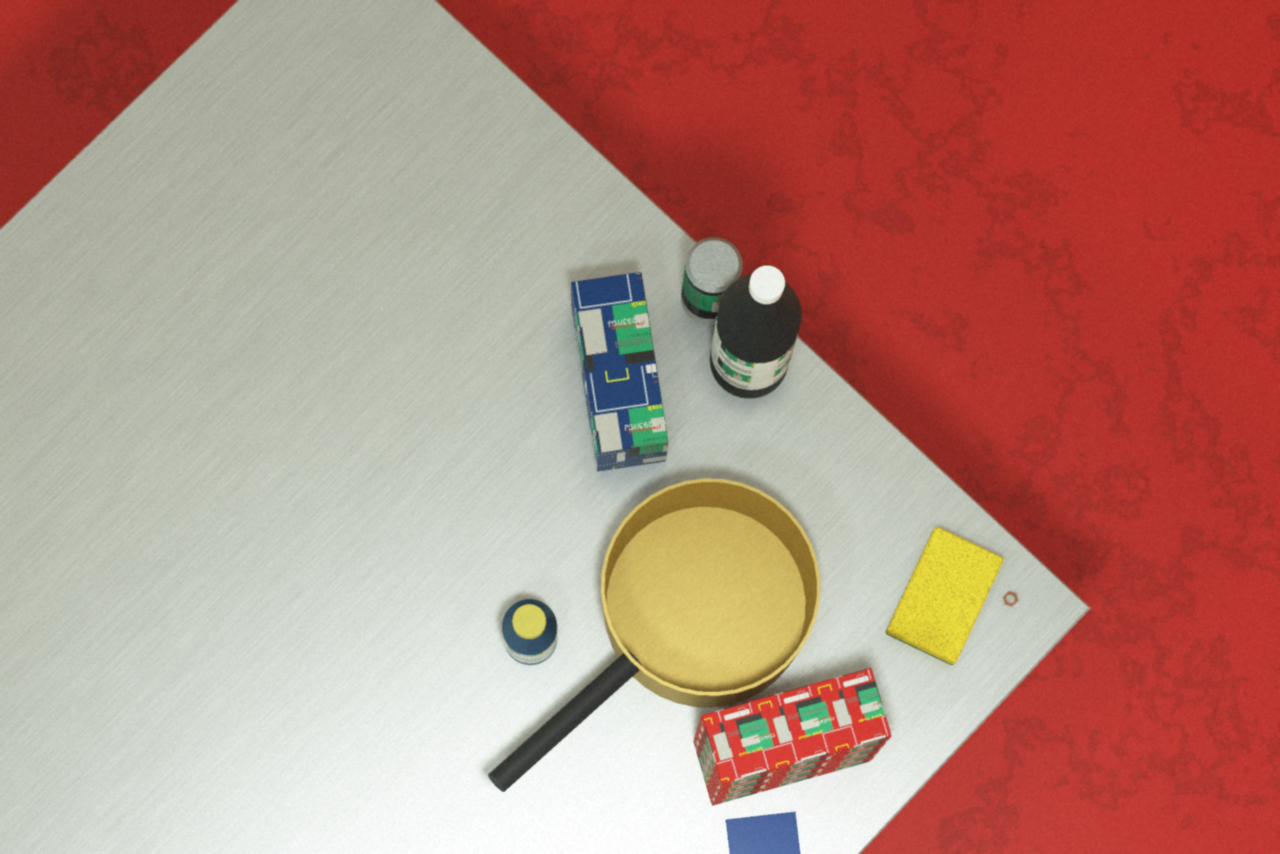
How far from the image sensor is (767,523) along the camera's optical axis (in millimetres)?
3152

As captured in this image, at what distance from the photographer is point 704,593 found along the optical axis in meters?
3.156

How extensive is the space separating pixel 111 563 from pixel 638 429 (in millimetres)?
516

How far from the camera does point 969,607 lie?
3.135m

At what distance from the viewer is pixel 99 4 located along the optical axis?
4061mm

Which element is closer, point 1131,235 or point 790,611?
point 790,611

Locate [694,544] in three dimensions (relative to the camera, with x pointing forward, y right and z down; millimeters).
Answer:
(3165, 52, 111)

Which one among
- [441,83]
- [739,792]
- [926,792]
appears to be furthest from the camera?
[926,792]

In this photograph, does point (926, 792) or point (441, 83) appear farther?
point (926, 792)

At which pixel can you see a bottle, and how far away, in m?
[530,632], 3.035 m

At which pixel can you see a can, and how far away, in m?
[709, 277], 3.085 m

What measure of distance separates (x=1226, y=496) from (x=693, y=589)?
1.037m

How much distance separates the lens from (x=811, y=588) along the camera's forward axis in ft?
10.163

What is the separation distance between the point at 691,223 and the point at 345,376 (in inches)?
36.00

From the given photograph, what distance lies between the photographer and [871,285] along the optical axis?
157.83 inches

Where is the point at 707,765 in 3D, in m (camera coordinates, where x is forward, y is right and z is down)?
(3.022, 0.061, 0.306)

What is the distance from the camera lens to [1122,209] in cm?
403.5

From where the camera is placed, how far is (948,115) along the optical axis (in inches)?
159.62

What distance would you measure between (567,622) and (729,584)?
157 mm
